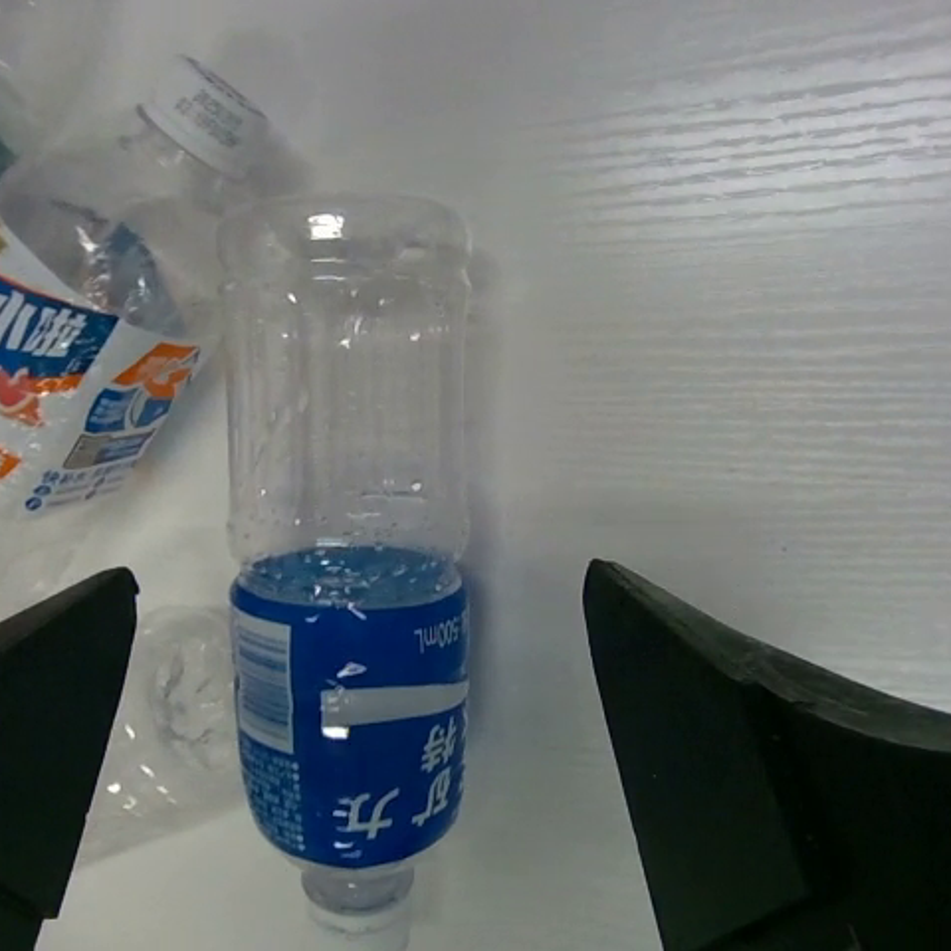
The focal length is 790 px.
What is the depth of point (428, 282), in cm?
21.9
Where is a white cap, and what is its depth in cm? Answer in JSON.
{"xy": [195, 107], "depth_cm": 19.3}
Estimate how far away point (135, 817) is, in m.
0.29
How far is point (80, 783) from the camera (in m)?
0.12
